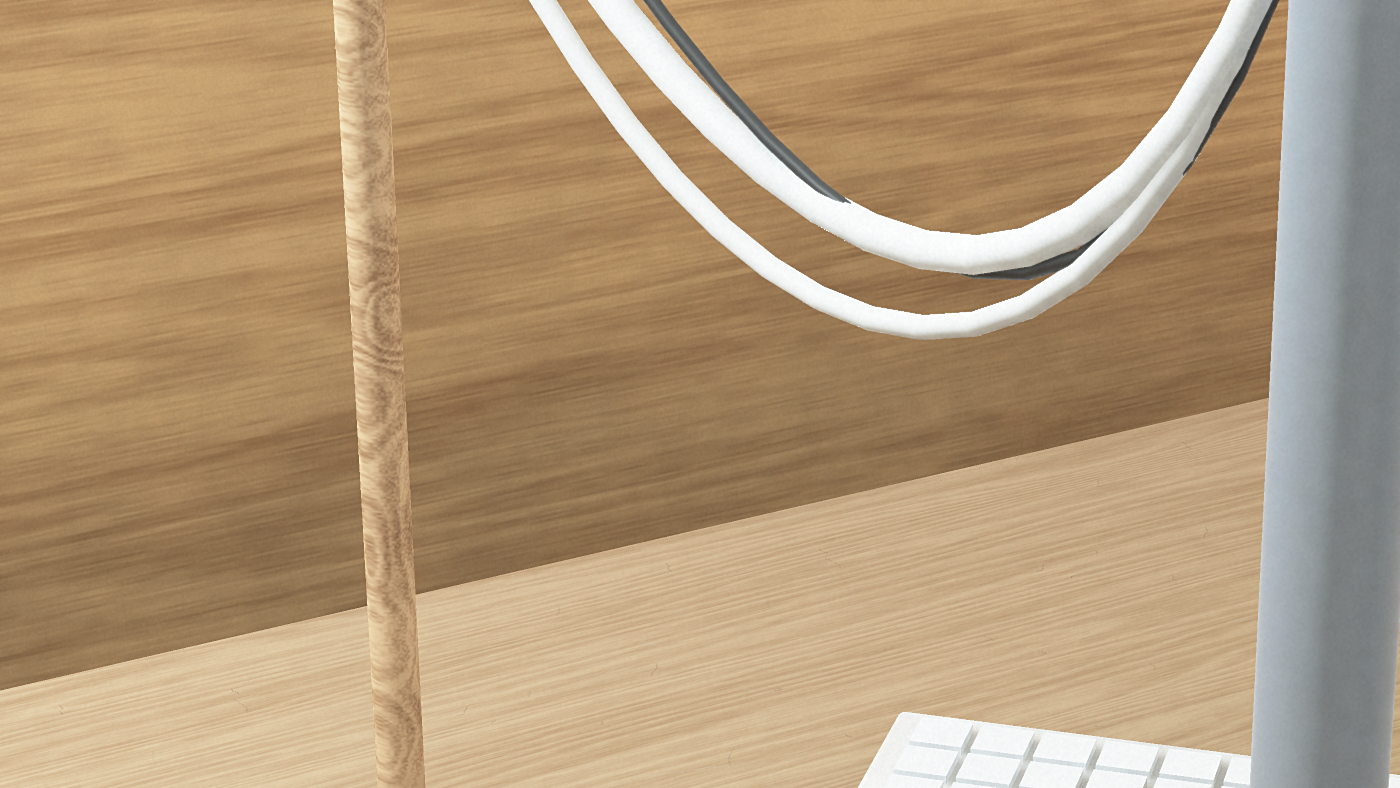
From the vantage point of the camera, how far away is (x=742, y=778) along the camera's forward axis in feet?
3.443

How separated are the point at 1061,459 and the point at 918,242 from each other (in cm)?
53.7

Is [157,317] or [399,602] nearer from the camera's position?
[399,602]

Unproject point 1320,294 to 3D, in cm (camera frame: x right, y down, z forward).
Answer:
(11.9, -1.9, 66.1)

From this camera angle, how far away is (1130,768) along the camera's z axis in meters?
1.016

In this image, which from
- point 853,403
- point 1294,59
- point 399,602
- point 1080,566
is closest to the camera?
point 1294,59

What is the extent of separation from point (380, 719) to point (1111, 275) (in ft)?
1.809

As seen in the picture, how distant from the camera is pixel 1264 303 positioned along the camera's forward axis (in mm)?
1456

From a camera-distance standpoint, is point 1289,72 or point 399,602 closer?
point 1289,72

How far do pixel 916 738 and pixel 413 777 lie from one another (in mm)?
168

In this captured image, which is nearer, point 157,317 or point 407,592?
point 407,592

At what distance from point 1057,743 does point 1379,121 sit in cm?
41.6

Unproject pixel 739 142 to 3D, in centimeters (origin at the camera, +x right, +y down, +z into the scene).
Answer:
(0.9, -5.7, 78.2)

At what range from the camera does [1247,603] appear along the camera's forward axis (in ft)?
3.803

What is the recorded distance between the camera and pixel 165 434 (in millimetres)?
1231

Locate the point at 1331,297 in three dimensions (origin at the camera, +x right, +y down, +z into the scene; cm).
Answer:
(12.1, -1.9, 66.1)

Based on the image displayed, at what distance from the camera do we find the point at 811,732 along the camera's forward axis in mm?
1077

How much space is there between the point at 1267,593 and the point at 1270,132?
759 millimetres

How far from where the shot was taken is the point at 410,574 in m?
0.930

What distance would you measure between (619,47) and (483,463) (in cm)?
16.6

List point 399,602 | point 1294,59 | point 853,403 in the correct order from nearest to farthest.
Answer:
point 1294,59 < point 399,602 < point 853,403

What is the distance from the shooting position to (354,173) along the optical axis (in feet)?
2.902

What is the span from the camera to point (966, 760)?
102.2 cm
